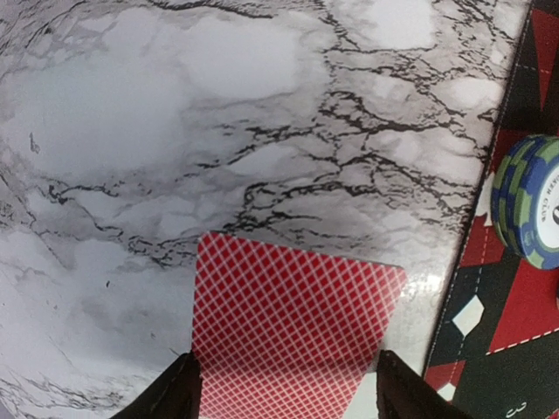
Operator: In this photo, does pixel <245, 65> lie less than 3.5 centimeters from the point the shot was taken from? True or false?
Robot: False
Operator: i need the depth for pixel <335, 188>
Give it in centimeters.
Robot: Approx. 7.7 centimeters
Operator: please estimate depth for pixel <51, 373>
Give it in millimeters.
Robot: Approx. 106 millimeters
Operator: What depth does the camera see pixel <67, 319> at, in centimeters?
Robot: Approx. 9.4 centimeters
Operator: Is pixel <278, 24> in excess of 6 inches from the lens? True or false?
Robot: False
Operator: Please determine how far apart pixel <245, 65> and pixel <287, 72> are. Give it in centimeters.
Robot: Approx. 1.1 centimeters
